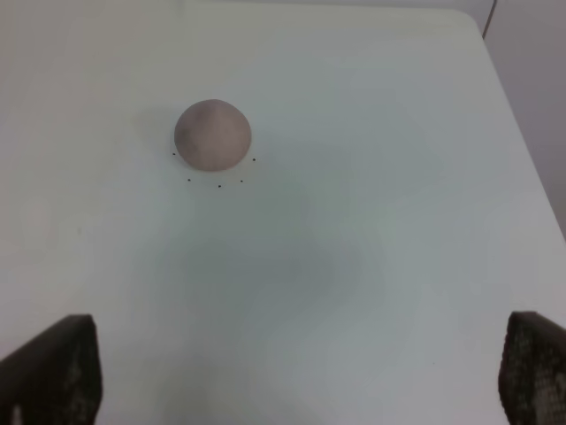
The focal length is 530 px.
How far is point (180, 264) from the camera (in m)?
0.44
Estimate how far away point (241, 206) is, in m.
0.48
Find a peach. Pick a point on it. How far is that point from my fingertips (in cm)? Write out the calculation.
Where the fingertips would meet: at (302, 352), depth: about 12.0 cm
Peach: at (213, 134), depth: about 46.1 cm
Forward = object depth - fingertip depth = 46.1 - 12.0 = 34.1 cm
Right of the fingertips: about -6.3 cm
Down from the fingertips: about -10.1 cm
Straight-line distance = sqrt(forward^2 + right^2 + down^2) = sqrt(34.1^2 + (-6.3)^2 + (-10.1)^2) = 36.1 cm
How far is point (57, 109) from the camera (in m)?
0.56
